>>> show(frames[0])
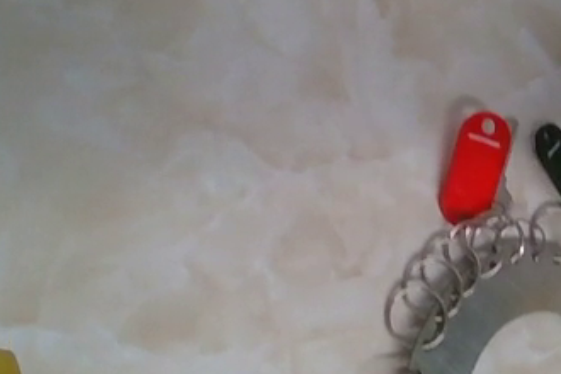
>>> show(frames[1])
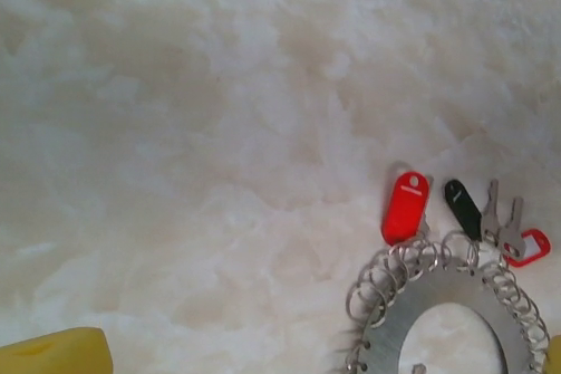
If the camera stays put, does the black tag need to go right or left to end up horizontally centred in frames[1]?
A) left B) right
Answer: A)
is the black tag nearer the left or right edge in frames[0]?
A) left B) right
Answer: B)
